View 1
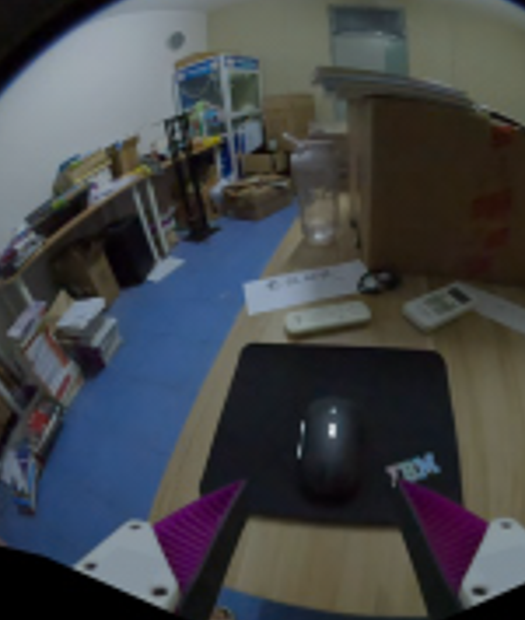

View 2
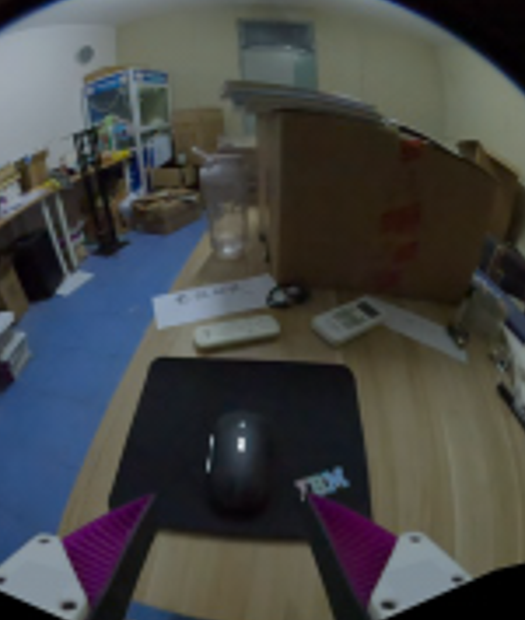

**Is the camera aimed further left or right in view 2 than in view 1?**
Right

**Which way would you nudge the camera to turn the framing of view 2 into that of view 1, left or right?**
Left

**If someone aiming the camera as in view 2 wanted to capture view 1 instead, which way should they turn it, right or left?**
Left

